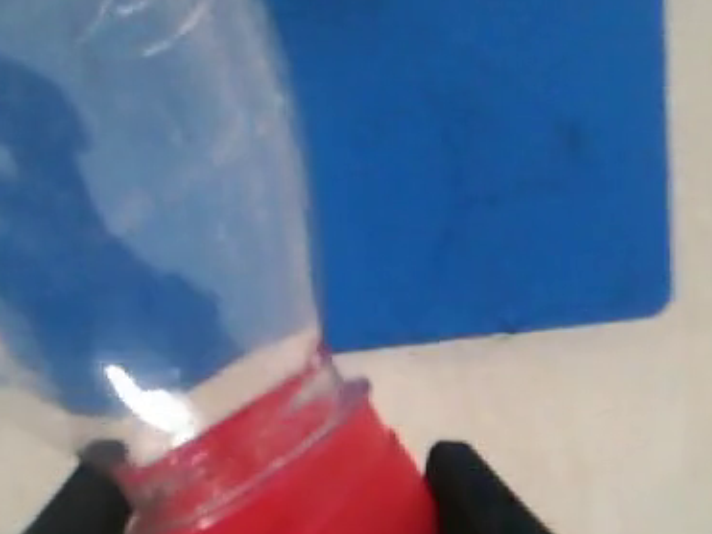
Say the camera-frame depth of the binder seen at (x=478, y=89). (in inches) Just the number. 6.4
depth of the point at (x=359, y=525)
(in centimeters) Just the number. 9.7
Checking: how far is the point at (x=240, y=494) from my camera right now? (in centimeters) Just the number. 9.4
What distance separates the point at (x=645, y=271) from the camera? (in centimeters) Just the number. 16.9
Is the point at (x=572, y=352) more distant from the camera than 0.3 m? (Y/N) N
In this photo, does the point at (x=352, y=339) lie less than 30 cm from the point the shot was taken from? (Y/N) Y
